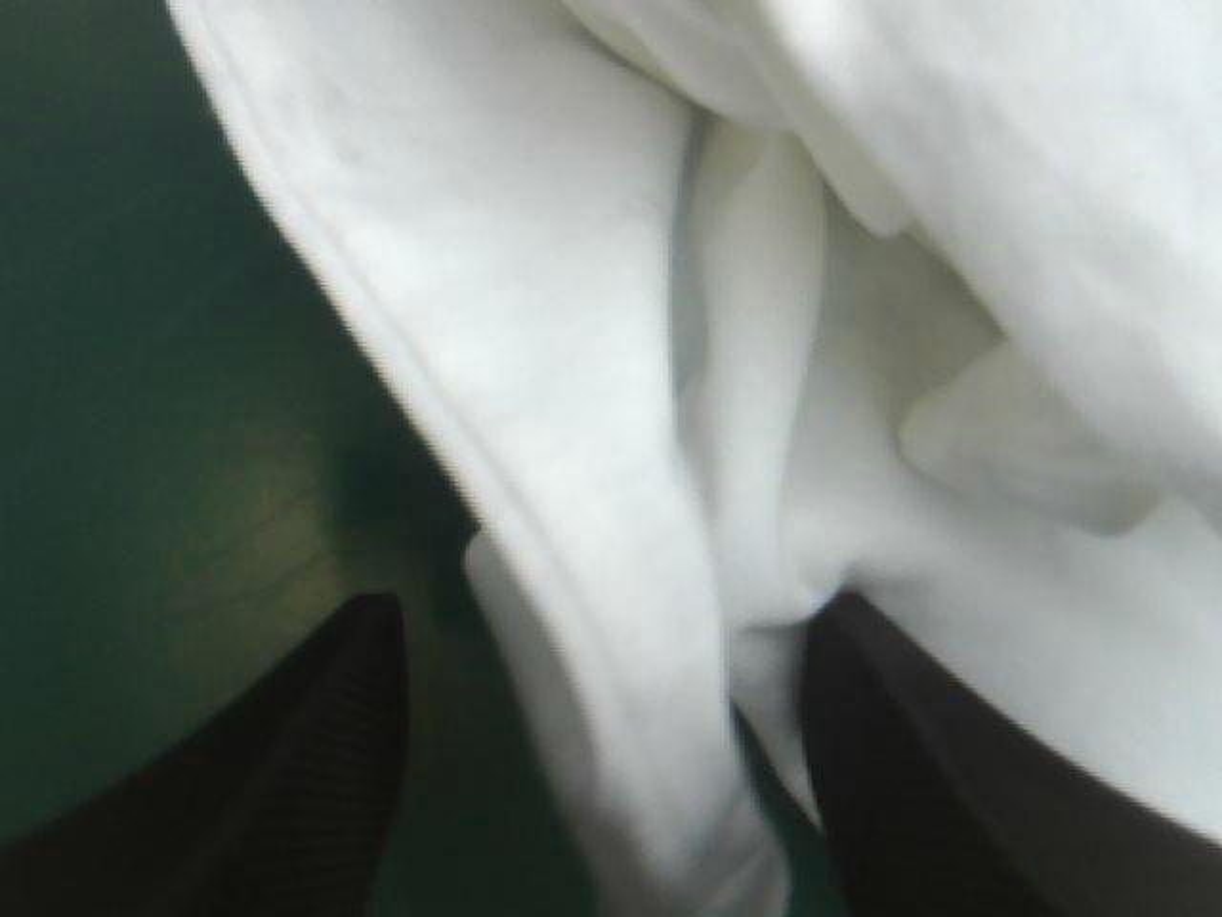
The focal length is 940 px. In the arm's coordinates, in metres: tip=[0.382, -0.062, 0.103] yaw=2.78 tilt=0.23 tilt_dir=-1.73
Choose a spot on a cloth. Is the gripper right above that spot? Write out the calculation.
Cloth: at (766, 306)
Where the gripper would land: (618, 618)
Error right in the image ≈ 0.021 m
Error up in the image ≈ 0.044 m
Image right, in the arm's axes = (cos(yaw), sin(yaw)) = (cos(2.78), sin(2.78)) = (-0.935, 0.354)
Image up, in the arm's axes = (-sin(yaw), cos(yaw)) = (-0.354, -0.935)
Move = error right × image right + error up × image up = 0.021 × (-0.935, 0.354) + 0.044 × (-0.354, -0.935) = (-0.035, -0.034) m
New position = tip + move = (0.382, -0.062) + (-0.035, -0.034) = (0.347, -0.096) m
Distance to move = √((-0.035)² + (-0.034)²) = 0.049 m
Lined up (within 0.02 m)? 0.049 ≥ 0.02, so no
